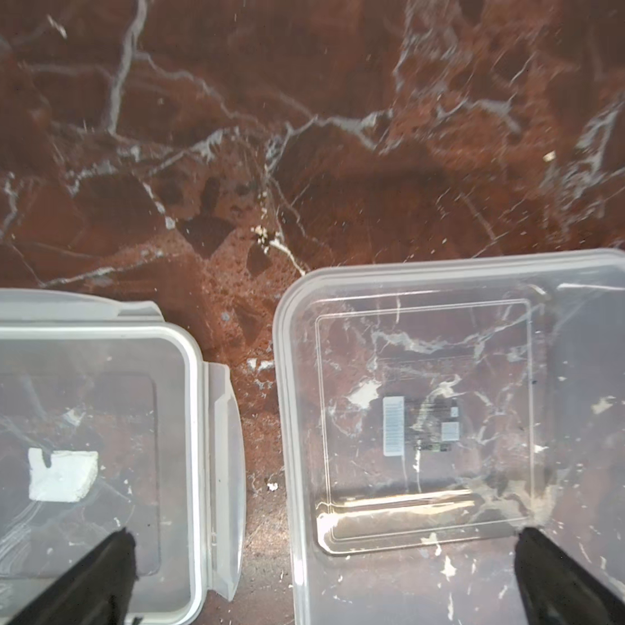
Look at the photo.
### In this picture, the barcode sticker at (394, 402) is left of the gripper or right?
right

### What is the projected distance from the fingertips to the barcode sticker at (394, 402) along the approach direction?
13.1 centimetres

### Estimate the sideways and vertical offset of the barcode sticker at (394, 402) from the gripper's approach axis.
right 4.3 centimetres, then down 5.3 centimetres

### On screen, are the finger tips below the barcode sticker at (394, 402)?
yes

